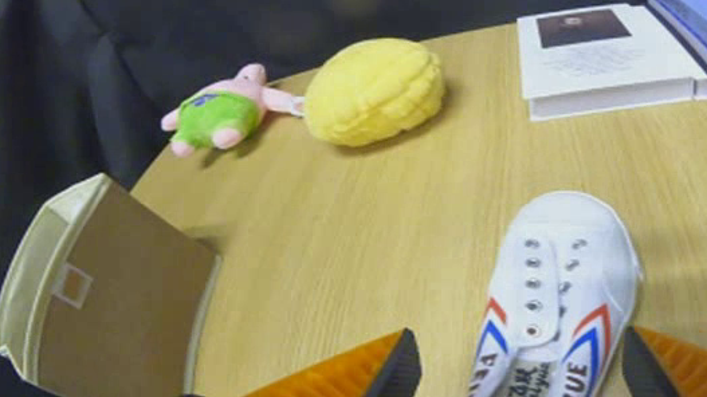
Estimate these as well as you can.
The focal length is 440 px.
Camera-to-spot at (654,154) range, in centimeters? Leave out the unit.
28.9
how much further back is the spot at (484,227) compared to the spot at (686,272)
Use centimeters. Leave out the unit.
11.1
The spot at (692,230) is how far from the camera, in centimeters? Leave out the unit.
22.8
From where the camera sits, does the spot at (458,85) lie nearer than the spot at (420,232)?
No
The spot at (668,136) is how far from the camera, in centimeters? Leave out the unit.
29.6
